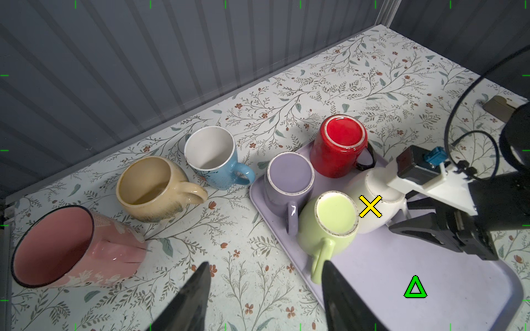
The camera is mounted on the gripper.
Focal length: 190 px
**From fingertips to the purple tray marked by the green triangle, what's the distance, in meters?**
0.325

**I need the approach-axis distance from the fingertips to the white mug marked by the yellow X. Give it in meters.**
0.158

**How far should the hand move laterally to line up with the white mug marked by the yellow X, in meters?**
0.158 to the right

